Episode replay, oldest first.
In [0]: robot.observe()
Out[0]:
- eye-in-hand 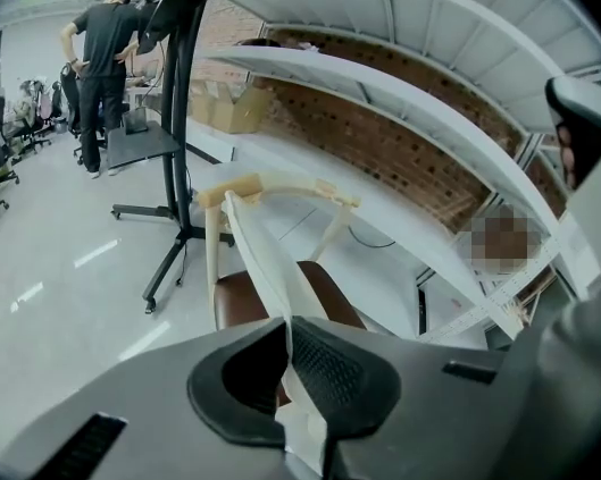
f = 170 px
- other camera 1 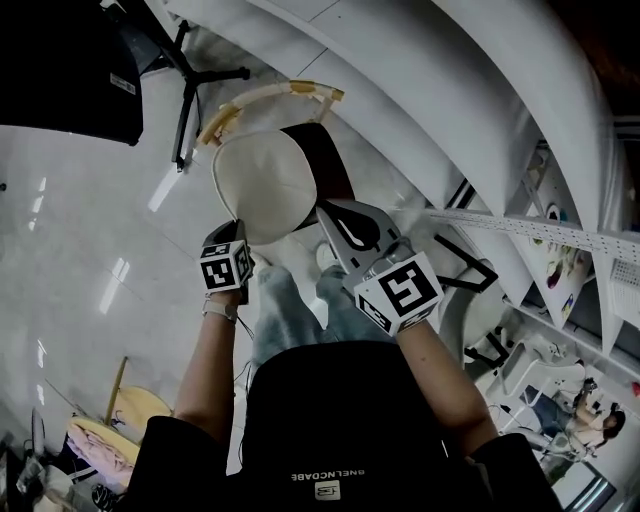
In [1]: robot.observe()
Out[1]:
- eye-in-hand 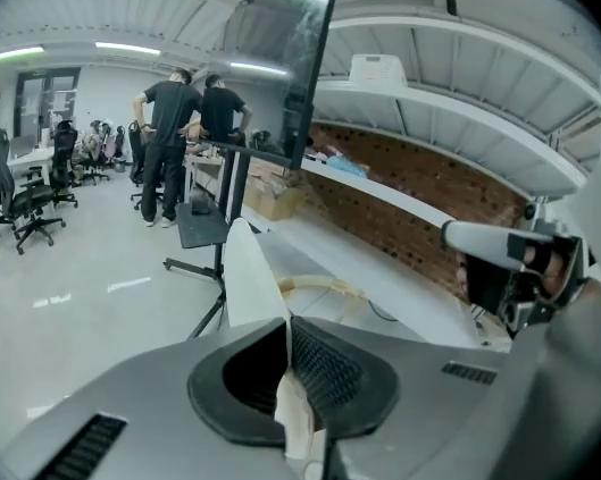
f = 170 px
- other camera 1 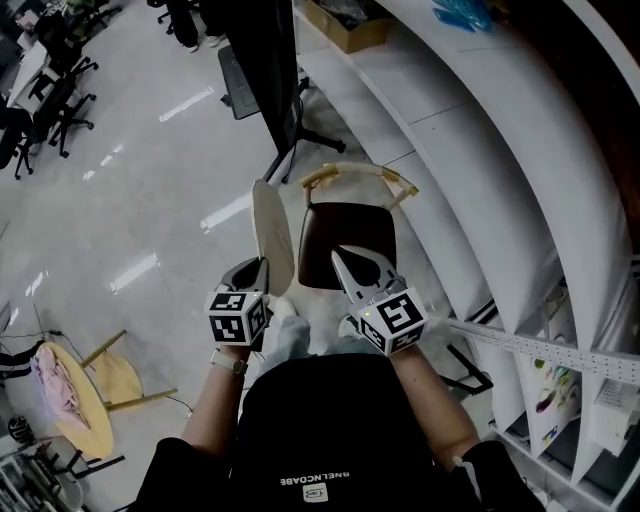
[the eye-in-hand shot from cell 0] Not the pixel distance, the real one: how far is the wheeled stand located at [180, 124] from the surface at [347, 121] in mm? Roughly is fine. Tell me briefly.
About 1003mm, straight-line.

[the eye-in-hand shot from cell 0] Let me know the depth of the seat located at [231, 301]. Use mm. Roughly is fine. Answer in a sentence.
That's 366mm.

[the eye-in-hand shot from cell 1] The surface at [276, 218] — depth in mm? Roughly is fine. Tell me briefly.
1075mm from the camera.

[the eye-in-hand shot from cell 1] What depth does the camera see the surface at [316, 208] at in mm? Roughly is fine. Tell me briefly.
1595mm, roughly.

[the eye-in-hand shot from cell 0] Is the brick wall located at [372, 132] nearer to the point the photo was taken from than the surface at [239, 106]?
No

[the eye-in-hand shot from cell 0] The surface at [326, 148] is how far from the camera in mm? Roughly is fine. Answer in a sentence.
It's 1149mm away.

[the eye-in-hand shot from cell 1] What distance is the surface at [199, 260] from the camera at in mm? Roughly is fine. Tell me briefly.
Roughly 1372mm.

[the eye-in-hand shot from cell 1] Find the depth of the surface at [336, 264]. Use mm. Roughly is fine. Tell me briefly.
837mm.

